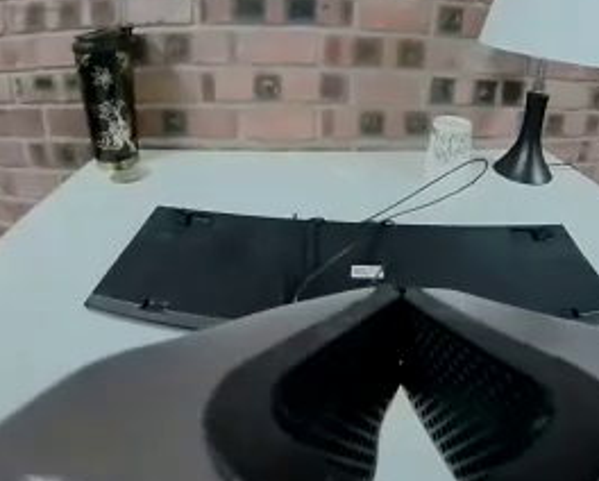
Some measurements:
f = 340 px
**Question:** What's the length of the vector from the surface at (x=482, y=17) to the surface at (x=130, y=162) in cm? Roughly is fine. Just the number.
**Answer:** 61

**Question:** Between the surface at (x=214, y=1) and the surface at (x=132, y=293), which is further from where the shot was taken?
**Answer:** surface at (x=214, y=1)

**Question:** distance camera the surface at (x=461, y=193)
I need it in cm. Roughly is fine. Just the number.
**Answer:** 43

**Question:** Identify whichever of the surface at (x=130, y=162) and the surface at (x=520, y=28) lies farther from the camera.
**Answer:** surface at (x=130, y=162)

**Question:** What distance separates the surface at (x=482, y=17) from the camera in cm? Roughly is fine. Just the number.
**Answer:** 41

